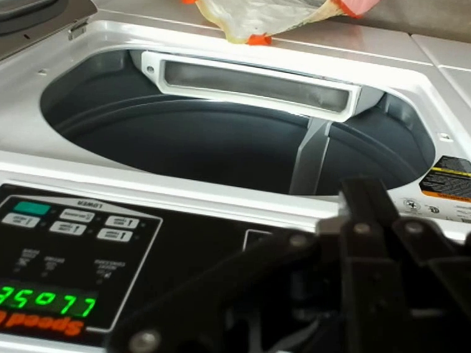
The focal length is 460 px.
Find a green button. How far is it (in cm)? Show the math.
Location: (28, 207)
Edges: (15, 205), (48, 210)
Size in pixels = √((48 - 15)² + (210 - 205)²) = 33 px
True size ≈ 2.7 cm
Depth = focal length · true size / size in pixels = 460 · 2.7 / 33 = 37.6 cm
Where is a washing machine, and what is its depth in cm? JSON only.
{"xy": [33, 96], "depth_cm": 56.2}
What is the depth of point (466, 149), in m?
0.614
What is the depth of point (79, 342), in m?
0.265
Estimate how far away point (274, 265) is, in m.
0.109
